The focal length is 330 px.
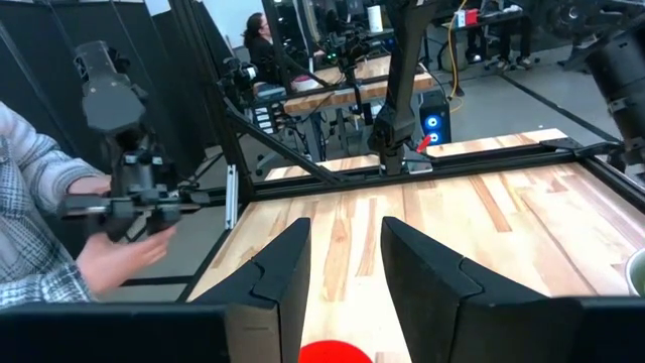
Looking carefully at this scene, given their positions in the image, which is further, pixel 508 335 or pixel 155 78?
pixel 155 78

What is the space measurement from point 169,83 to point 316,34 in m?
2.203

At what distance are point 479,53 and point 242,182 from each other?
509.9 centimetres

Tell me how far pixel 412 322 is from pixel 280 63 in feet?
6.813

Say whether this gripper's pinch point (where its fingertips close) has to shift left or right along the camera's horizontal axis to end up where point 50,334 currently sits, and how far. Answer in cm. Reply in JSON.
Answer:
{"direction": "left", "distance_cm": 3.9}

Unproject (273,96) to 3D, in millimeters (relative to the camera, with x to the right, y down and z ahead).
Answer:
(-298, -521, 2007)

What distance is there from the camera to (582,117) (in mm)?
2909

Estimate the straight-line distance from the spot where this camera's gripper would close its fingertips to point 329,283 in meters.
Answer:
0.433

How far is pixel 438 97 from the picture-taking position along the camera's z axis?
2.615 meters

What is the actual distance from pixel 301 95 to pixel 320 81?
0.472 feet

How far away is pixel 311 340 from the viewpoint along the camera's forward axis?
1.412ft

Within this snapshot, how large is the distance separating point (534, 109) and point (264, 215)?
3.569m

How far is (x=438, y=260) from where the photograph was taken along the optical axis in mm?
74

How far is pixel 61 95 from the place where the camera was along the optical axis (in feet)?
8.245

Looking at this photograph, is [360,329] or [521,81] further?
[521,81]

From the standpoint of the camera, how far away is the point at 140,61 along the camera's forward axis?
3.262 m

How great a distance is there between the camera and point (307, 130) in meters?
2.002

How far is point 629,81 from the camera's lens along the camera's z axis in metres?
0.321

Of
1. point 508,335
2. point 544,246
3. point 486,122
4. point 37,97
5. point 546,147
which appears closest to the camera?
point 508,335

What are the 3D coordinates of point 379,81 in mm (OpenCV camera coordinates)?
(323, -568, 1855)

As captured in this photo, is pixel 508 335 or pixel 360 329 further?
pixel 360 329

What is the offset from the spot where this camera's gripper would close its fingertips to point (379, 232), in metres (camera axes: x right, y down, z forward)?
(0.095, 0.076, 0.498)

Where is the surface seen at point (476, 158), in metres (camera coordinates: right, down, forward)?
(0.351, -0.052, 0.746)

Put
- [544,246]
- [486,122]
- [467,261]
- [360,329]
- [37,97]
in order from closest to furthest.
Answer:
1. [467,261]
2. [360,329]
3. [544,246]
4. [37,97]
5. [486,122]

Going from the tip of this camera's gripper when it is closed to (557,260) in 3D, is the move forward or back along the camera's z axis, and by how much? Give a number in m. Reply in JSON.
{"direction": "forward", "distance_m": 0.346}

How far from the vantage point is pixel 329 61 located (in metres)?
2.060

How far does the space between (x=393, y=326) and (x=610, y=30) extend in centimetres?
40.1
